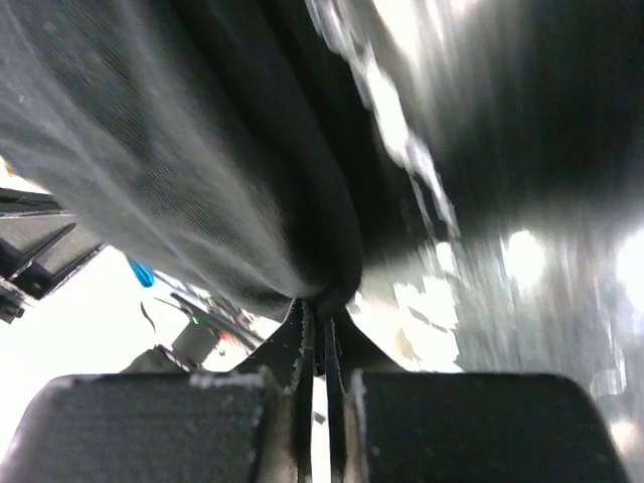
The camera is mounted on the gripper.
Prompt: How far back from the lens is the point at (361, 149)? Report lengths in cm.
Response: Approx. 8.4 centimeters

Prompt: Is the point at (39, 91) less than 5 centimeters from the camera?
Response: No

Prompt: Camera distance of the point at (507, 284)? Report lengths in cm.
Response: Approx. 9.1 centimeters

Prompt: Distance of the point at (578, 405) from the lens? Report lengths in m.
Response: Approx. 0.032 meters

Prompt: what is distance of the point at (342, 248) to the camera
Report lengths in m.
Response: Approx. 0.107 meters

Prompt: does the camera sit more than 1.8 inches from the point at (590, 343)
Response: Yes

